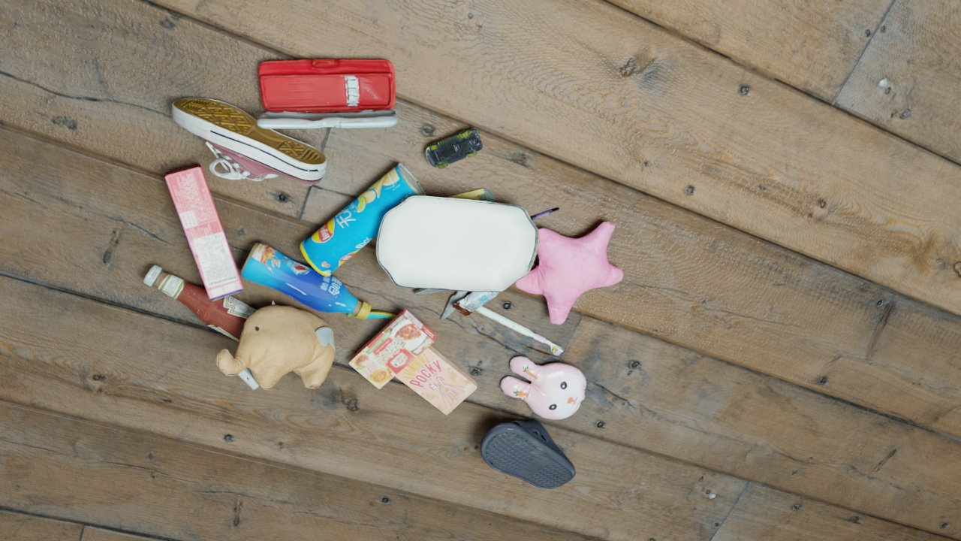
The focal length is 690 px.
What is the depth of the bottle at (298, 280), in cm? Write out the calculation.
Edge pixels: (247, 258), (369, 312)
Physical size across the line of sight ≈ 22.3 cm
Size in pixels = sqrt((369 - 247)^2 + (312 - 258)^2) = 133 px
Depth = focal length * physical size / size in pixels = 690 * 22.3 / 133 = 115.7 cm
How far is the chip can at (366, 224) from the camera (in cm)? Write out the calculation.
Edge pixels: (308, 264), (413, 176)
Physical size across the line of sight ≈ 22.0 cm
Size in pixels = sqrt((413 - 308)^2 + (264 - 176)^2) = 137 px
Depth = focal length * physical size / size in pixels = 690 * 22.0 / 137 = 110.8 cm
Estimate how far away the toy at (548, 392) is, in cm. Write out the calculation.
Edge pixels: (499, 386), (586, 386)
Physical size across the line of sight ≈ 16.3 cm
Size in pixels = 586 - 499 = 87 px
Depth = focal length * physical size / size in pixels = 690 * 16.3 / 87 = 129.3 cm
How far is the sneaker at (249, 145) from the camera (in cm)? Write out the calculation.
Edge pixels: (172, 101), (321, 179)
Physical size across the line of sight ≈ 24.9 cm
Size in pixels = sqrt((321 - 172)^2 + (179 - 101)^2) = 168 px
Depth = focal length * physical size / size in pixels = 690 * 24.9 / 168 = 102.3 cm
